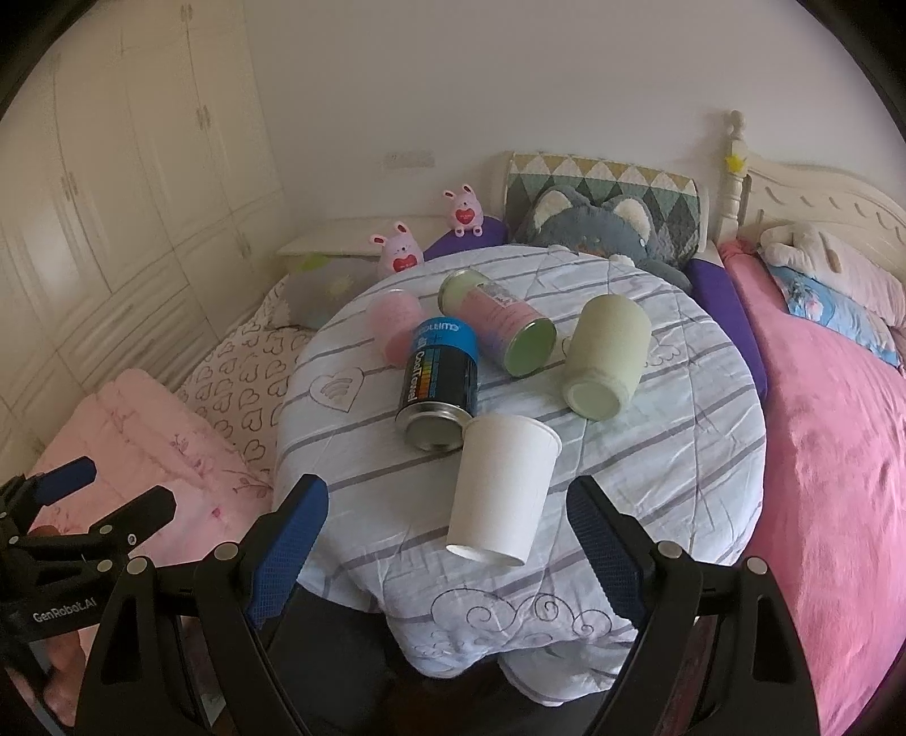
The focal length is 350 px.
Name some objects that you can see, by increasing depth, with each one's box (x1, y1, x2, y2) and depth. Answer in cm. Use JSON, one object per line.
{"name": "white paper cup", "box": [446, 414, 562, 566], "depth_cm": 21.1}
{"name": "black and blue can", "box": [396, 316, 478, 451], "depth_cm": 25.8}
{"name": "pink and green can", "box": [438, 269, 557, 377], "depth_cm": 31.2}
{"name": "pink cup", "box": [367, 289, 428, 367], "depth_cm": 35.6}
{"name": "pink rabbit toy", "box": [370, 221, 424, 278], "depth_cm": 74.9}
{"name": "gray plush toy", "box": [515, 185, 691, 293], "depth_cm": 83.6}
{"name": "pink rabbit toy", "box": [443, 184, 484, 237], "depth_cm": 97.0}

